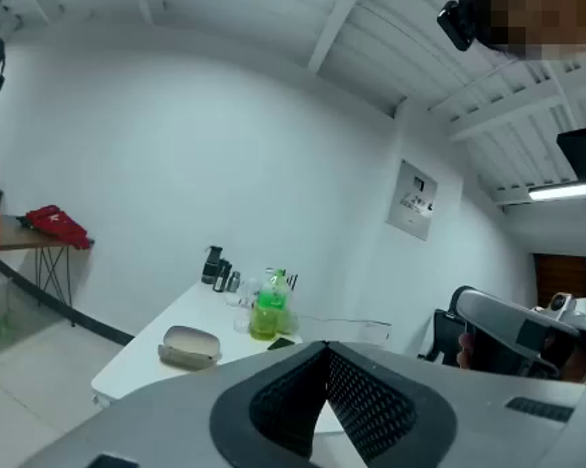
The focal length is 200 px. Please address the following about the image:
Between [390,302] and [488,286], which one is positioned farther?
[488,286]

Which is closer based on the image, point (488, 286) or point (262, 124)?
point (262, 124)

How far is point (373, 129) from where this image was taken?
1.718 m

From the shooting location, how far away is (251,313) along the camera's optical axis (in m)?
0.800

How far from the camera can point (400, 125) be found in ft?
5.348

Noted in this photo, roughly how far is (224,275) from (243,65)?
172.4 centimetres

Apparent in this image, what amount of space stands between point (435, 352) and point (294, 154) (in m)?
2.236

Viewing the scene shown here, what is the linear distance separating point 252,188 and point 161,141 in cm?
80.0

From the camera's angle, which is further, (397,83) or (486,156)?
(486,156)

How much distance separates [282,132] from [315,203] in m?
0.636

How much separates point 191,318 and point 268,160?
3.976 feet

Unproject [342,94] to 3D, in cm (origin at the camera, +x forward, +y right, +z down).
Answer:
(166.3, 42.7, -132.4)

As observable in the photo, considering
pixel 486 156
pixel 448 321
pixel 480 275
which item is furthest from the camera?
pixel 480 275

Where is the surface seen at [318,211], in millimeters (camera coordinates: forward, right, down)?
(1607, 201, -185)

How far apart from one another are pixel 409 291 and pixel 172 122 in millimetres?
2396

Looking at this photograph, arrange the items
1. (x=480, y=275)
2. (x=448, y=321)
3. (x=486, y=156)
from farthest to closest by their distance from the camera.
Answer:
(x=480, y=275) > (x=486, y=156) > (x=448, y=321)

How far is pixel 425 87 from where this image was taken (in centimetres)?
144.8

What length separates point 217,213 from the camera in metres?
1.465

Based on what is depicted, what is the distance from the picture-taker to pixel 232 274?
1.315m

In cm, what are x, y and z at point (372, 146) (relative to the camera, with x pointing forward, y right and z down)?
(170.9, 71.4, -82.4)

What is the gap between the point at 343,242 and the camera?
1643 mm

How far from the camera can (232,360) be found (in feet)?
1.889

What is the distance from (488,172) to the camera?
6.469 feet
